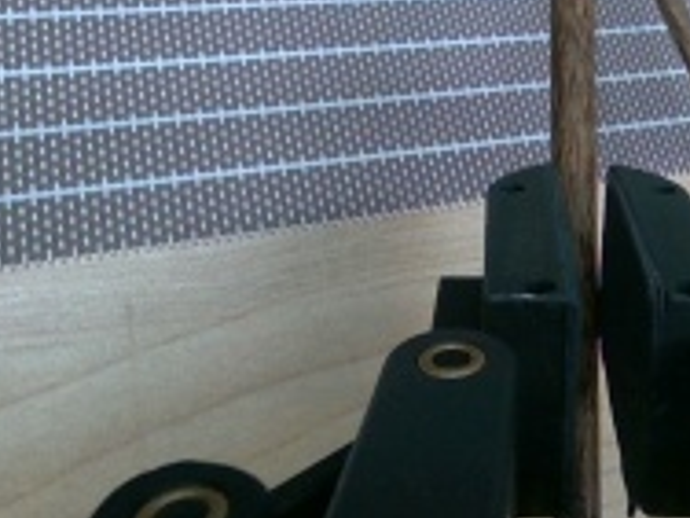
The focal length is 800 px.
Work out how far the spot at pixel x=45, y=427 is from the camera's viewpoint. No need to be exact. ~14 centimeters
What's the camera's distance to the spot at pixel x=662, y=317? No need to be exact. ~7 centimeters
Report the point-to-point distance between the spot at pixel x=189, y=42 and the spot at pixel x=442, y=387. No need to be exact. ~12 centimeters
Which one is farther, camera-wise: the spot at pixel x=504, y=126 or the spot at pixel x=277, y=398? The spot at pixel x=504, y=126
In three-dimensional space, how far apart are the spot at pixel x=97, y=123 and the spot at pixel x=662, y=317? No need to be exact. ~12 centimeters
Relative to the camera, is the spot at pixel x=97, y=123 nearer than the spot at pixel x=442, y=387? Nope
